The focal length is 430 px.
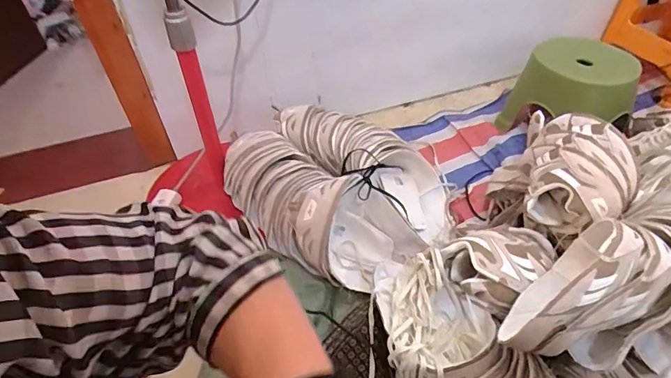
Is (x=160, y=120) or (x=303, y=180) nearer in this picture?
(x=303, y=180)

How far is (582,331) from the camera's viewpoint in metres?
0.578

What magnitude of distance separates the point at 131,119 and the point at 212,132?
1.457 ft

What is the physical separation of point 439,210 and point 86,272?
2.772 feet

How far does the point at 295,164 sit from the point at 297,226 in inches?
7.05

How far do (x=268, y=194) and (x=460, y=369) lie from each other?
0.586 meters

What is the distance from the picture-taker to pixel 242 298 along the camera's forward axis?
274mm

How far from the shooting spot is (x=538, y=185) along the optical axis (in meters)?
0.755

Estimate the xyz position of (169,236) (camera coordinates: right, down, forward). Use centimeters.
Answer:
(-10.9, 3.1, 28.6)

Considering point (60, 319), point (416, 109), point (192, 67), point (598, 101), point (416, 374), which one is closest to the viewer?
point (60, 319)

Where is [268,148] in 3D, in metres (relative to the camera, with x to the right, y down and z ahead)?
(-0.163, -0.098, 1.060)

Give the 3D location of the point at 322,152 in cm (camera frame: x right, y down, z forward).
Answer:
(-3.3, -9.4, 111.4)

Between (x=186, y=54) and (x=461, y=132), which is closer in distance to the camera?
(x=186, y=54)

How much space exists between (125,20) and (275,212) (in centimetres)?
68.0

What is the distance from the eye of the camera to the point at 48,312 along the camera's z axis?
212mm

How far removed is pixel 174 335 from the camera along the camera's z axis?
0.288 meters

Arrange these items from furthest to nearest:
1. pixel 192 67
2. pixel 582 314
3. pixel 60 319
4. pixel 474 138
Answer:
pixel 474 138
pixel 192 67
pixel 582 314
pixel 60 319

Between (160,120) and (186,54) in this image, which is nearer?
(186,54)

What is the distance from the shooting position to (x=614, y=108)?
119.1 centimetres

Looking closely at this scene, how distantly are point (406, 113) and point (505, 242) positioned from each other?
94.0 cm

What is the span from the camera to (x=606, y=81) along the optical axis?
1.160m

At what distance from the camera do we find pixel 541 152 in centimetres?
81.6

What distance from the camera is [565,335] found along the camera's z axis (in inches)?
22.86
